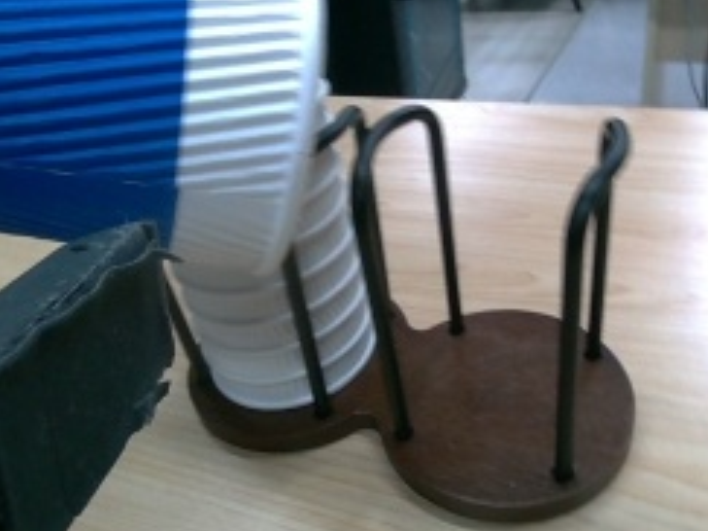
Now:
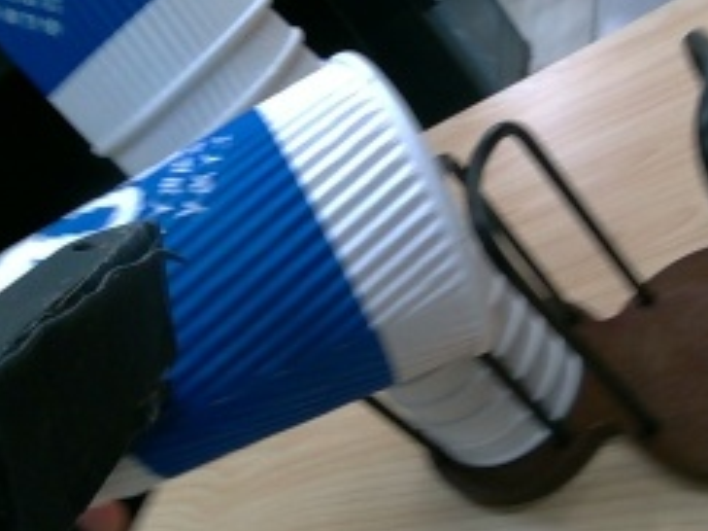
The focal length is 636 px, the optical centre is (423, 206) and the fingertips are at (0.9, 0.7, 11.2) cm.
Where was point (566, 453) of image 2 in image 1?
[320, 425]
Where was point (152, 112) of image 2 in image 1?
out of view
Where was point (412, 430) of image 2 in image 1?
[190, 341]
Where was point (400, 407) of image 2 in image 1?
[188, 310]
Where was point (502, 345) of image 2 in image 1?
[321, 298]
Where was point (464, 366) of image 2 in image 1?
[274, 301]
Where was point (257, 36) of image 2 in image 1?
out of view
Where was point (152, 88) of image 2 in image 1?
out of view
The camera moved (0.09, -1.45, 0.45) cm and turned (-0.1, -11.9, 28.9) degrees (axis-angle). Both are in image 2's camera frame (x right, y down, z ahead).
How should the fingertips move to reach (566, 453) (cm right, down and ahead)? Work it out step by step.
Same point in image 1: (320, 425)
Lens distortion: small
Without the rotation = (320, 425) rotated by (0.1, 11.9, -28.9) degrees = (566, 415)
Parallax in y = 415 - 453 = -38 px
Pixels from centre = 415 - 206 = 209 px
Depth = (focal length * move down - pixels from centre * move ahead) / parallax = (636 * (-1.45) - 209 * 0.45) / (-38) = (-922.2 - 94.05) / (-38) = -1016.25 / (-38) = 26.7 cm
Right of the camera = (x - centre x) * depth / focal length = (566 - 423) * 26.7 / 636 = 6.0 cm
Down from the camera = (y - centre y) * depth / focal length = (453 - 206) * 26.7 / 636 = 10.4 cm
From the fingertips = (right, down, depth) - fingertips = (6.0, 10.4, 26.7) - (0.9, 0.7, 11.2) = (5.1, 9.7, 15.5) cm
If I closed now, would that point be between the fingertips? no
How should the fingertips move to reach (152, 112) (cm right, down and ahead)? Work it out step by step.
Same point in image 1: out of view, so can't triangulate
Depth: about 18.5 cm
Right of the camera = (x - centre x) * depth / focal length = (152 - 423) * 18.5 / 636 = -7.9 cm
Down from the camera = (y - centre y) * depth / focal length = (112 - 206) * 18.5 / 636 = -2.7 cm
From the fingertips = (right, down, depth) - fingertips = (-7.9, -2.7, 18.5) - (0.9, 0.7, 11.2) = (-8.8, -3.4, 7.3) cm
If I closed now, would that point be between the fingertips? no
